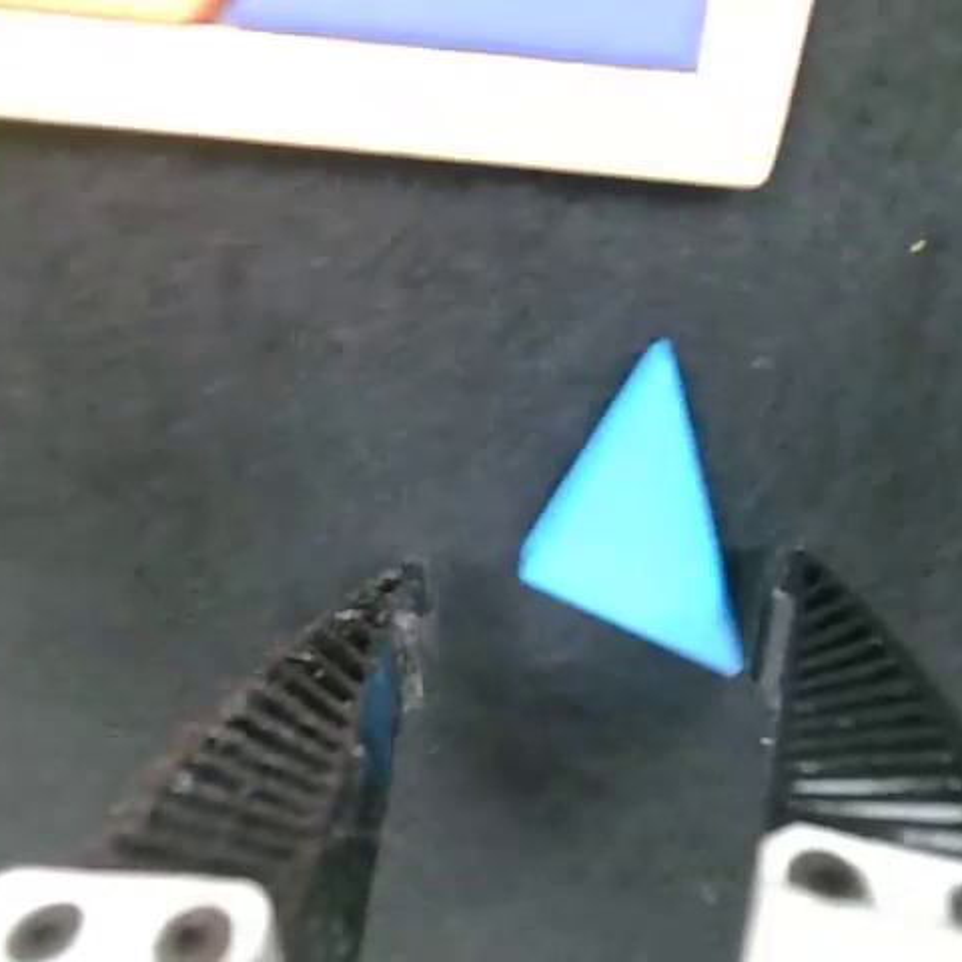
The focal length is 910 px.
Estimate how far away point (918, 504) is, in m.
0.129
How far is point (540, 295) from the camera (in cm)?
11.5
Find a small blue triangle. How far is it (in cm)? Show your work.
Position in the image: (624, 542)
Edges: (523, 547), (709, 505)
Span in the image = √((709 − 523)² + (547 − 505)²) = 191 px
Physical span ≈ 2.6 cm
Depth = focal length × physical span ÷ span in the image = 910 × 2.6 ÷ 191 = 12.4 cm
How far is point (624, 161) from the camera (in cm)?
10.4
